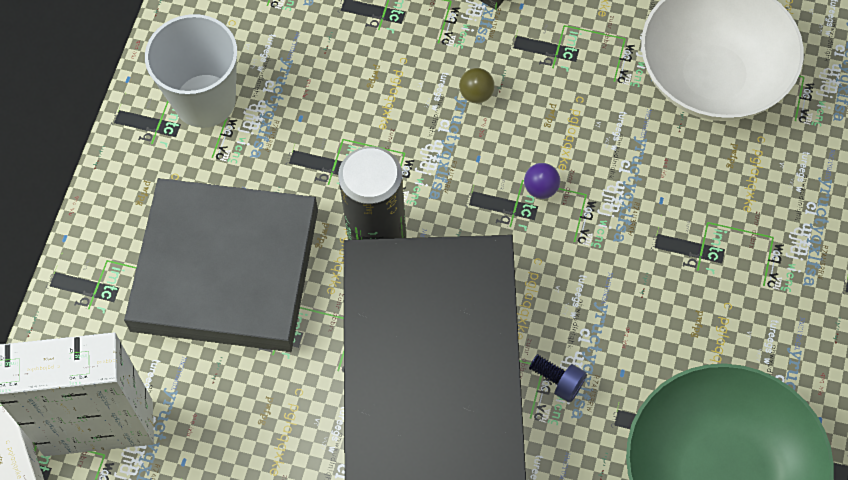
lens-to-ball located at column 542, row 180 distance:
1.40 m.
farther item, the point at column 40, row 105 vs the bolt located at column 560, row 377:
The point at column 40, row 105.
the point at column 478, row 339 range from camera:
1.30 m.
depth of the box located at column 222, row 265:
1.37 m.
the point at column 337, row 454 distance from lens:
1.33 m.
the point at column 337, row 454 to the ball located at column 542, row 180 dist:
0.31 m.
